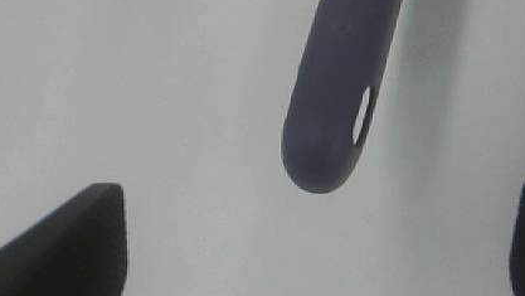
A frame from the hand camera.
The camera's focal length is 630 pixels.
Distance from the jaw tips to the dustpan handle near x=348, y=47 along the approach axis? 94 mm
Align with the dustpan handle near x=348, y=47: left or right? Right
